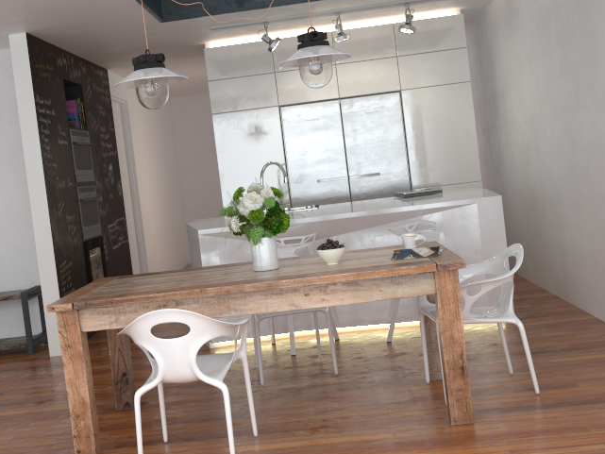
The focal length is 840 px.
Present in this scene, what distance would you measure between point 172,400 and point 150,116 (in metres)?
6.66

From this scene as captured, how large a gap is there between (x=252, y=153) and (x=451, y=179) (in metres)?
1.85

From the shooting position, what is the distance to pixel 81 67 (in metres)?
7.70

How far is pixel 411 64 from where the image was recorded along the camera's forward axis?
771 cm

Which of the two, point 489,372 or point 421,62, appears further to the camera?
point 421,62

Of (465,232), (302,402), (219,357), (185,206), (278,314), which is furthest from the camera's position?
(185,206)

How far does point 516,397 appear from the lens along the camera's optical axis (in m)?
4.13

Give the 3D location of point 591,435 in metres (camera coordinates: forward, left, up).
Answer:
(3.52, -1.17, -0.85)

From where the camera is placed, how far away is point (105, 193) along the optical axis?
8.06 m

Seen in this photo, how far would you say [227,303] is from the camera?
12.5ft

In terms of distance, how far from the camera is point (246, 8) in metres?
6.50

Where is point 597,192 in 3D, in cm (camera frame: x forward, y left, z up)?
(539, -185, 22)

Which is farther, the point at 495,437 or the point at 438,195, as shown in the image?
the point at 438,195

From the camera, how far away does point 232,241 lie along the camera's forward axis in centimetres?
597

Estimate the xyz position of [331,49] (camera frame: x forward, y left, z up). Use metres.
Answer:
(4.04, -0.14, 0.86)

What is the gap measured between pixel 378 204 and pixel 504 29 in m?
2.22

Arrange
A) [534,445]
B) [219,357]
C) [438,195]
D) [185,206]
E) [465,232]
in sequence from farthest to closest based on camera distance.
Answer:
[185,206] → [438,195] → [465,232] → [219,357] → [534,445]

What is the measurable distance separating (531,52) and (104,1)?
3241mm

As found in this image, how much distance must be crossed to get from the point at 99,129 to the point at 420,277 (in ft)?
16.9

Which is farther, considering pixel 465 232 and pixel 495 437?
pixel 465 232

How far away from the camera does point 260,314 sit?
15.9 ft

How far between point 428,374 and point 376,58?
3.95 meters

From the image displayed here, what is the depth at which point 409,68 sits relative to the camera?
7710mm
